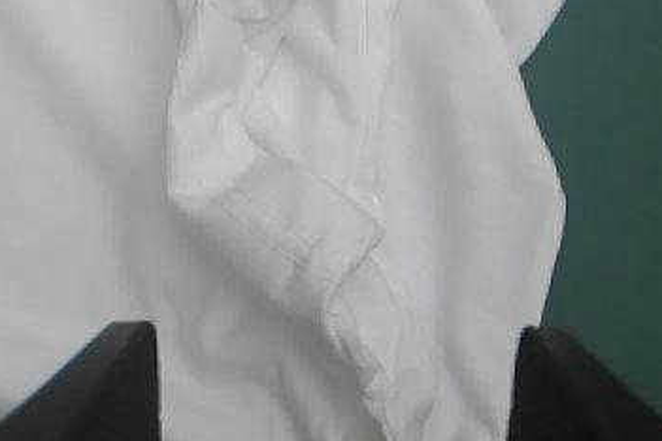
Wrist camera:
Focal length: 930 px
Is the cloth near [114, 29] on the gripper's right or left side?
Answer:
Left
How far forward of the tool tip is the cloth, along the tool axis?
Answer:
19.1 cm
